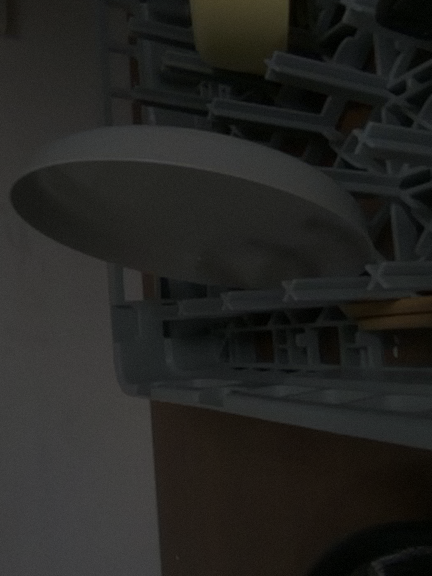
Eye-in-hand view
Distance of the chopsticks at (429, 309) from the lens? 26.1 centimeters
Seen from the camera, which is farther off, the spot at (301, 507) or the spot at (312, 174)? The spot at (301, 507)
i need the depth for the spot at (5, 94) 58.0 centimeters
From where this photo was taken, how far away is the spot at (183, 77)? 46.7 centimeters
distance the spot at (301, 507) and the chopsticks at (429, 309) 20.5 centimeters
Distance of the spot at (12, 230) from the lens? 56.9 centimeters
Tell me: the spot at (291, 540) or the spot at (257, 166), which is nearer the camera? The spot at (257, 166)
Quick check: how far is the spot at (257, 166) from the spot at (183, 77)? 30.1 centimeters
